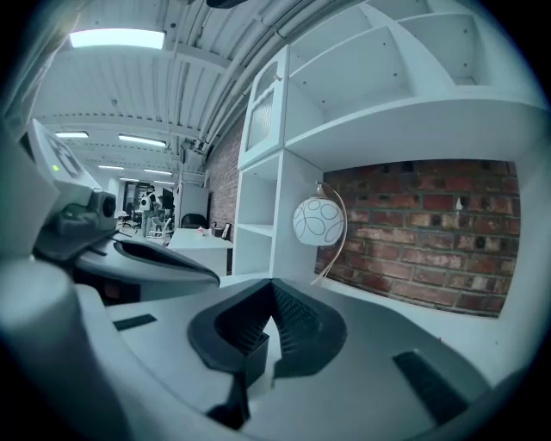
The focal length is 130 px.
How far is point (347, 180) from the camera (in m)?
0.49
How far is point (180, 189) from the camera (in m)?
2.02
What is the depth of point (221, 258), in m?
1.12
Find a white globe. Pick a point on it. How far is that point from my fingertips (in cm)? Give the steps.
Where the fingertips would meet: pixel (266, 277), depth ≈ 10.7 cm
White globe: pixel (318, 220), depth ≈ 27.8 cm
Forward = object depth - fingertip depth = 27.8 - 10.7 = 17.1 cm
Right of the fingertips ≈ 10.5 cm
Down from the fingertips ≈ -4.4 cm
Total distance = √(forward² + right² + down²) = √(17.1² + 10.5² + (-4.4)²) = 20.5 cm
